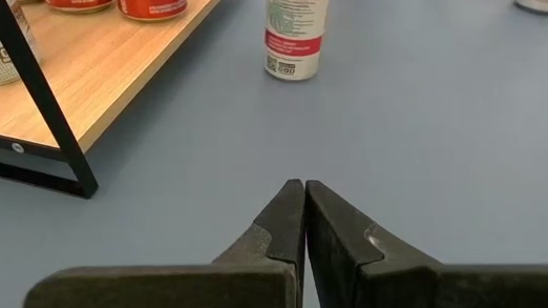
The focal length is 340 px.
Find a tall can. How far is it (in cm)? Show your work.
Pixel: (296, 8)
Edges: (266, 11), (326, 13)
Apparent span = √((326 − 266)² + (13 − 11)²) = 60 px
Actual span ≈ 5.4 cm
Distance from the camera = focal length × actual span / apparent span = 340 × 5.4 / 60 = 30.6 cm
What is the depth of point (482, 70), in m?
0.388
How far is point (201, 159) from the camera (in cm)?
26.1
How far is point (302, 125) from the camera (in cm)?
29.8
